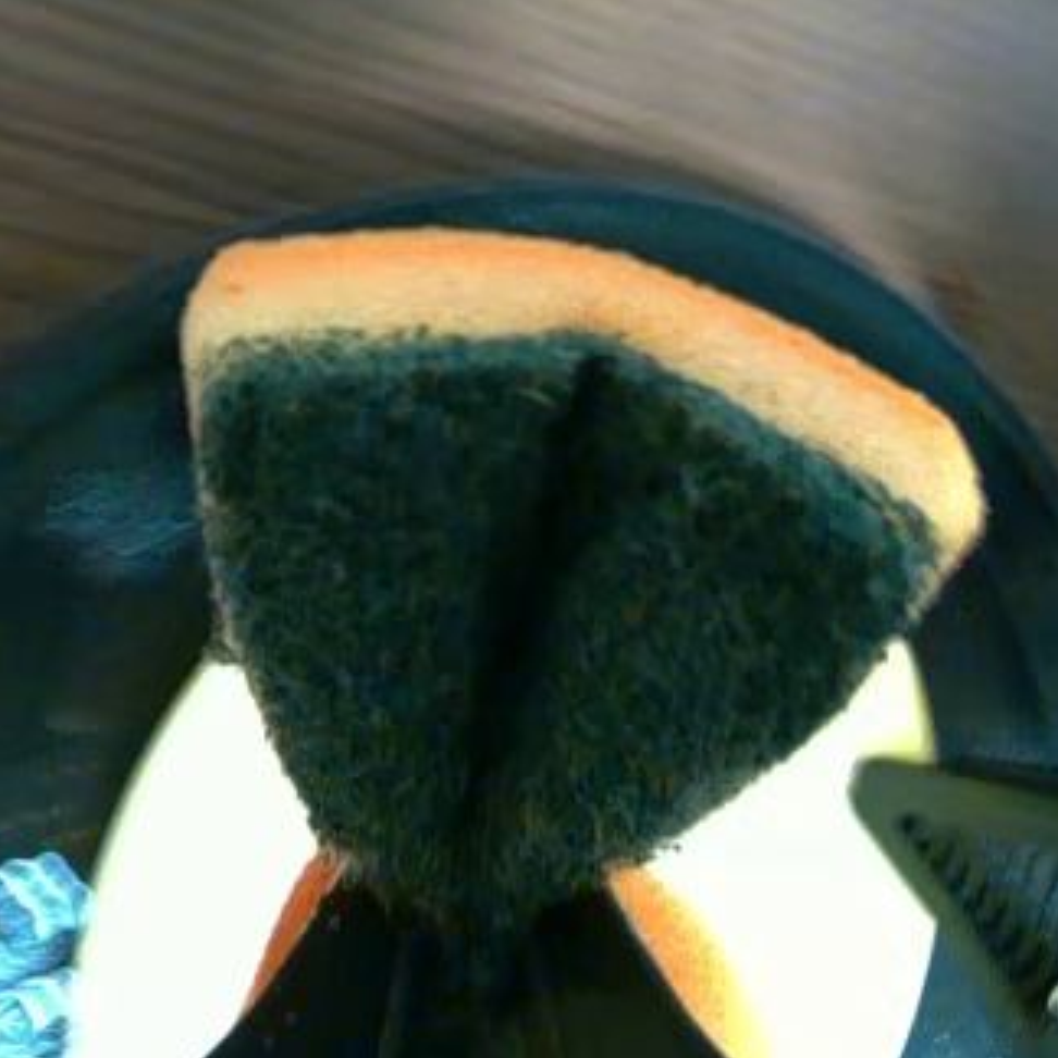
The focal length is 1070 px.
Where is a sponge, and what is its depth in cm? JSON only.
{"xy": [589, 514], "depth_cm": 7.2}
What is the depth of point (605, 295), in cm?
7.4
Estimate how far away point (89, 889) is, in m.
0.18
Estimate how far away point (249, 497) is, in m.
0.07
